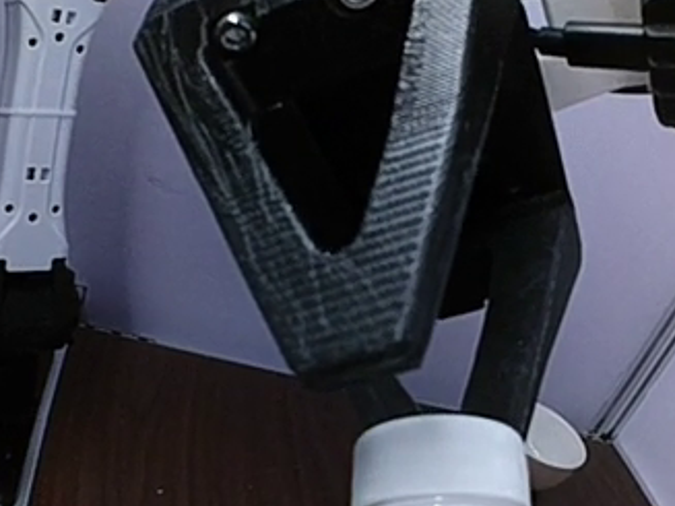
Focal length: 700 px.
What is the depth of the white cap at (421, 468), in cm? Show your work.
Physical size ~ 2.3 cm
Edge pixels: (354, 468), (525, 468)
Size in pixels = 525 - 354 = 171 px
Distance = focal length * physical size / size in pixels = 700 * 2.3 / 171 = 9.4 cm
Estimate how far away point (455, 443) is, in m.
0.090
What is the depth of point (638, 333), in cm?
94.0
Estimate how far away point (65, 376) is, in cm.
57.2
